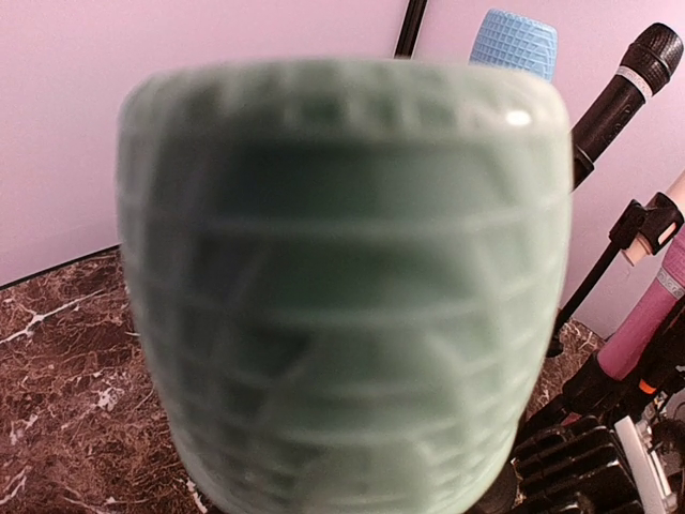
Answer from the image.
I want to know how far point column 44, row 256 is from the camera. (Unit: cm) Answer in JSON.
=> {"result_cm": 43.5}
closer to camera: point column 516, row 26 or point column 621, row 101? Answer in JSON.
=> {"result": "point column 516, row 26"}
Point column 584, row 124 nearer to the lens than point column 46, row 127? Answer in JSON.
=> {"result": true}
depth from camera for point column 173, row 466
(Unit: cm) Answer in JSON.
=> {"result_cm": 7.9}
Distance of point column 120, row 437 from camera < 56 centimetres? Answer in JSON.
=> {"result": true}
